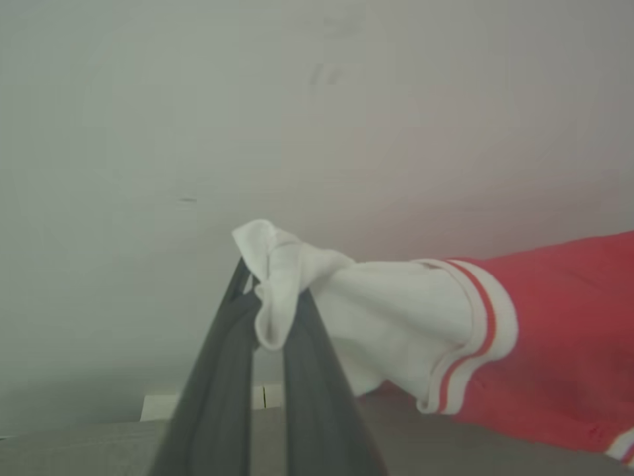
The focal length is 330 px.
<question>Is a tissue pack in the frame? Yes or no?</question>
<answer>no</answer>
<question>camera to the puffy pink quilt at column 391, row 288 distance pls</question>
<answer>can't see any puffy pink quilt</answer>
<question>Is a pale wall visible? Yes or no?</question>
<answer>yes</answer>
